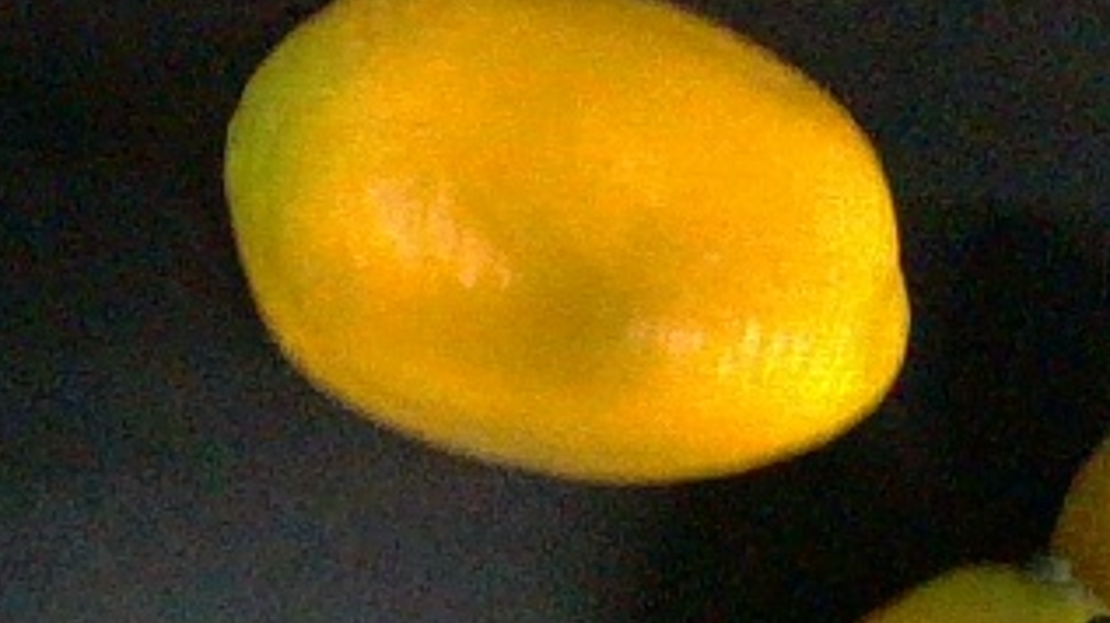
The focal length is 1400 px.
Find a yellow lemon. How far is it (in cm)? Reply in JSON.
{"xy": [569, 218], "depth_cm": 14.0}
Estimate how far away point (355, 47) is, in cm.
15.0
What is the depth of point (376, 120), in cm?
14.4
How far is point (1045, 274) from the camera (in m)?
0.21
